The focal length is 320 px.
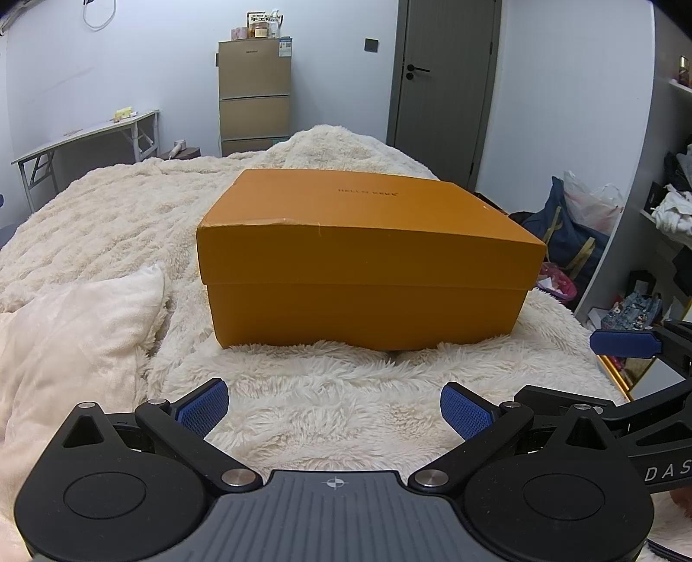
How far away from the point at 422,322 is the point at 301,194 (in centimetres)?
15.6

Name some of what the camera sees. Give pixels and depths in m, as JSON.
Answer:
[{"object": "cream pillow", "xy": [74, 337], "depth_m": 0.292}, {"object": "fluffy cream blanket", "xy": [328, 398], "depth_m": 0.208}, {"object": "folding table", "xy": [86, 134], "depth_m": 1.221}, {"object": "closed orange cardboard box", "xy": [363, 259], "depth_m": 0.231}, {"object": "tan cabinet", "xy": [254, 95], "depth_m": 1.365}, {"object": "grey door", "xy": [446, 86], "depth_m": 1.748}]

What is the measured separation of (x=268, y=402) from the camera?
201mm

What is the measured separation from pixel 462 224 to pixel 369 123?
2.047 metres

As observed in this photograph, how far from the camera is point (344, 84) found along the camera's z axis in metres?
1.711

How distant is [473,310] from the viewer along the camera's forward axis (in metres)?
0.272

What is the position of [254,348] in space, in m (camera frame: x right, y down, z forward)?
(-0.067, 0.031, 0.259)

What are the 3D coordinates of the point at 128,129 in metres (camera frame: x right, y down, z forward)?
(-1.148, -1.002, 1.321)

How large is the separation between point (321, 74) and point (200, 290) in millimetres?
1950

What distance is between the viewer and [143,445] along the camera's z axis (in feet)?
0.269

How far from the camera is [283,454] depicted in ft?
0.532

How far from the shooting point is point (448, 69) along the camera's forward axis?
1664 millimetres

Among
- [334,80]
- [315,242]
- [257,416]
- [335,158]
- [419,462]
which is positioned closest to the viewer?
[419,462]

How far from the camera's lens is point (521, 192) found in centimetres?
177.8

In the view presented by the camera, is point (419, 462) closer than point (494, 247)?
Yes

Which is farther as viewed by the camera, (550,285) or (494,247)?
(550,285)

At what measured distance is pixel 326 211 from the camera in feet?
0.792

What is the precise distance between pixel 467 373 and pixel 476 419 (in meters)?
0.151
